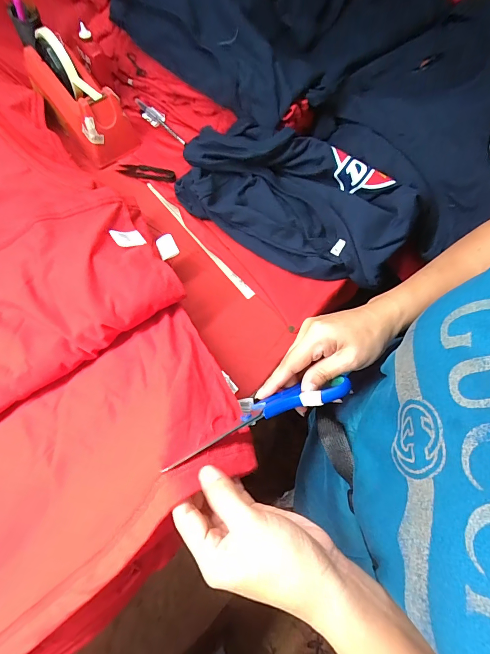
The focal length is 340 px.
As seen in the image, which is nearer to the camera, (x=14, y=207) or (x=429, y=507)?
(x=429, y=507)

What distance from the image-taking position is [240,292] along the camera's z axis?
46.8 centimetres

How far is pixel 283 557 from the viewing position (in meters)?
0.214

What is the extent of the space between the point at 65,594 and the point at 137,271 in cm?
28.7

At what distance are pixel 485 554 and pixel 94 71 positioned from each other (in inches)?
26.59

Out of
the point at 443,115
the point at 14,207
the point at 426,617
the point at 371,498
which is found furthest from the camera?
the point at 443,115

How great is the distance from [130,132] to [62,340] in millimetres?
347

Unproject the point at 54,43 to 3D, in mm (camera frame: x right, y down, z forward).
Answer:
(-251, -373, 447)

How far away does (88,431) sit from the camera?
327mm

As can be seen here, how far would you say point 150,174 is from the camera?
0.518m

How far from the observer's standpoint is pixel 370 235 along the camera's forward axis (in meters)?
0.456

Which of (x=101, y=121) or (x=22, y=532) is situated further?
(x=101, y=121)

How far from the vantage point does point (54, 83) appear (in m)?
0.477

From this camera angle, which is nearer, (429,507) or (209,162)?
(429,507)

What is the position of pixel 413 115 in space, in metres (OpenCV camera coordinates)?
(0.252, -0.316, 0.507)

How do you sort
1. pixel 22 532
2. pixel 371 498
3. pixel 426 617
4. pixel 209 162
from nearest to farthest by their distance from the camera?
pixel 426 617, pixel 371 498, pixel 22 532, pixel 209 162

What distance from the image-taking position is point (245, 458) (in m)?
0.291

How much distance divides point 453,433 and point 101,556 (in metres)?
0.269

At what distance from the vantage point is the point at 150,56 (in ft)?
1.707

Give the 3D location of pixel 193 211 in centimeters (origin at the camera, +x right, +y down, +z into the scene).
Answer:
(-7.3, -16.5, 48.4)

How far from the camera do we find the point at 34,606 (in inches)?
10.84

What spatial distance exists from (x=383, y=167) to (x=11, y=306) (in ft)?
1.645

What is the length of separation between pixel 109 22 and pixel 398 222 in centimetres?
53.1
